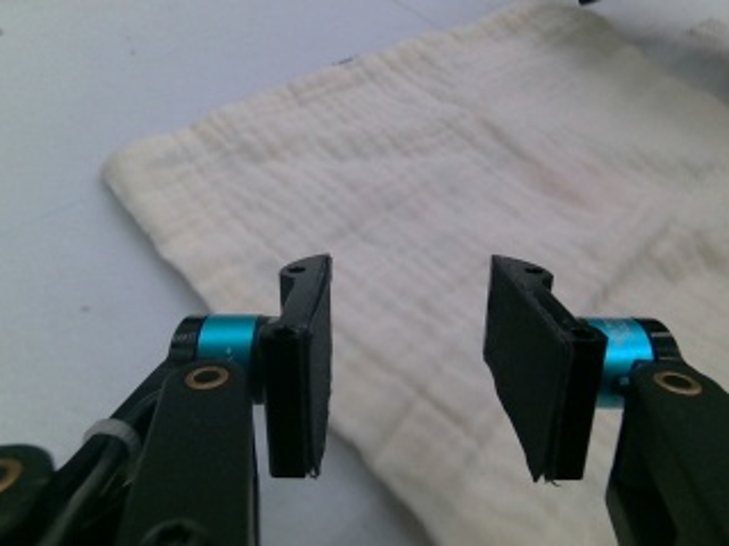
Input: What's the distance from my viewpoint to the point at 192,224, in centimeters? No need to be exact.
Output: 17 cm
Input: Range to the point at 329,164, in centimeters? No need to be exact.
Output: 20 cm
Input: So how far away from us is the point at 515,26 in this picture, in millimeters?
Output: 297 mm
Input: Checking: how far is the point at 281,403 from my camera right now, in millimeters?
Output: 75 mm
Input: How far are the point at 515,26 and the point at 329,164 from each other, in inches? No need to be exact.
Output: 7 in
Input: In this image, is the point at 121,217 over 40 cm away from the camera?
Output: No
